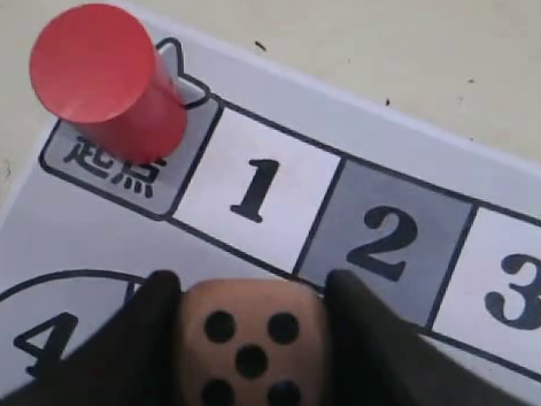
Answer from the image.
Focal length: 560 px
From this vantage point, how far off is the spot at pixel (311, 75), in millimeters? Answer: 205 millimeters
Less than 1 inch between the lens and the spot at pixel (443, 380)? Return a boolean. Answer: False
